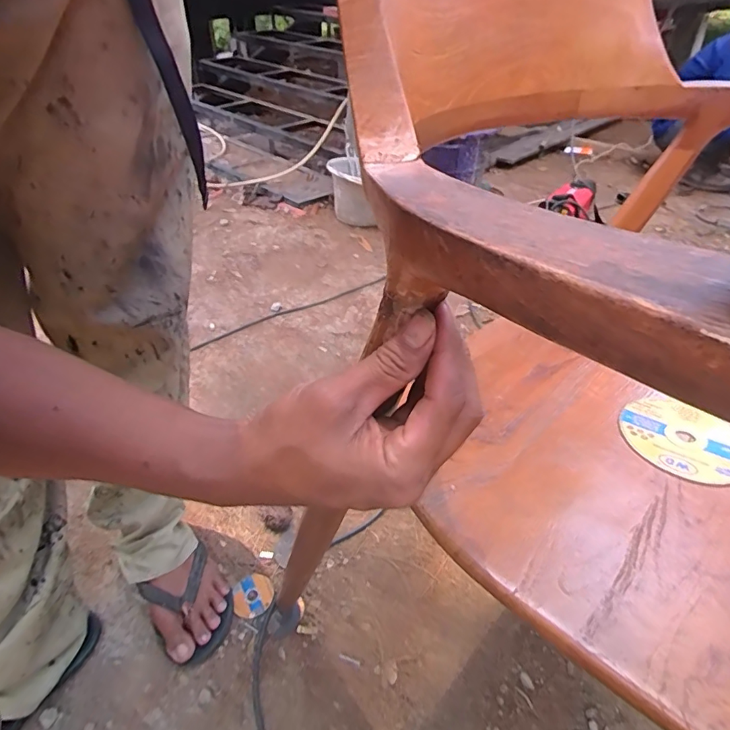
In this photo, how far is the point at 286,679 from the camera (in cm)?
64.8

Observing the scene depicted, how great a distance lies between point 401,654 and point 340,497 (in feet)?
1.82

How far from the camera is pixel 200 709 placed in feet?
2.03

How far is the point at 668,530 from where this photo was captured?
336 mm

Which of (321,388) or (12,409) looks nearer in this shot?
(321,388)

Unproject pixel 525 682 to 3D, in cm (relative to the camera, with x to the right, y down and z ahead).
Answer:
(21.5, 42.6, 64.7)

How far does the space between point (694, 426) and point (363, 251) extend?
140.4cm

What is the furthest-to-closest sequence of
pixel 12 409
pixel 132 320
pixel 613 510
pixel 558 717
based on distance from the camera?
1. pixel 558 717
2. pixel 132 320
3. pixel 613 510
4. pixel 12 409

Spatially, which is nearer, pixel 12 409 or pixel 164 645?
pixel 12 409

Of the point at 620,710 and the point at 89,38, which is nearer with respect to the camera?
the point at 89,38

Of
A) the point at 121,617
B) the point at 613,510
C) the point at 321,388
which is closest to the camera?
the point at 321,388

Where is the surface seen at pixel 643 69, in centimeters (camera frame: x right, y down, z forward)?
(27.3, -28.9, 47.1)

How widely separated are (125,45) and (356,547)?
28.53 inches

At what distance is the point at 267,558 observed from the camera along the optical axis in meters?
0.78

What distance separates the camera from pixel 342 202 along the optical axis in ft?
6.19

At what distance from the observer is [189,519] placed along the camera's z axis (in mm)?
835

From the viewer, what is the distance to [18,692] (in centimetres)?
58.9

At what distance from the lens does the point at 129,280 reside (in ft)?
1.71

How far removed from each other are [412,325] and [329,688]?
1.989 ft

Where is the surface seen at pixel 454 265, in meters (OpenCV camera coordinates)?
(0.032, -0.035, 0.171)

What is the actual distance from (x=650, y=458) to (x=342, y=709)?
19.91 inches

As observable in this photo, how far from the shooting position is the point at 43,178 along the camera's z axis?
17.26 inches

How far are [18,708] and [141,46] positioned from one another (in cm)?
74.2
